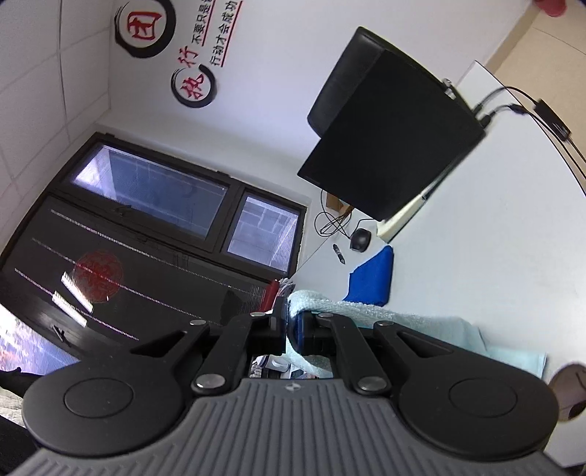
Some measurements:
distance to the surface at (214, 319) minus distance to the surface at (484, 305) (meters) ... 1.2
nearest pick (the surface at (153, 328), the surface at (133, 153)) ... surface at (153, 328)
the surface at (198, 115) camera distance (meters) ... 1.8
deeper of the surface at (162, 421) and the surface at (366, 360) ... surface at (366, 360)
